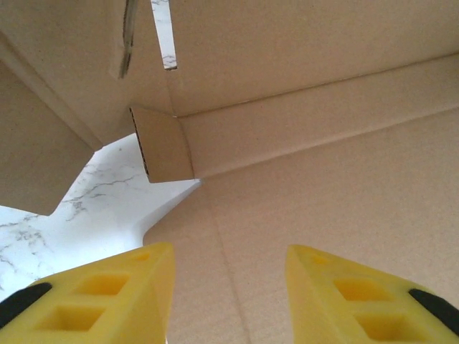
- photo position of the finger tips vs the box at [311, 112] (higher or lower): lower
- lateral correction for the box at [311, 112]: right
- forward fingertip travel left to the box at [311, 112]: 138 mm
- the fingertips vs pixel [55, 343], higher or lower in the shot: higher
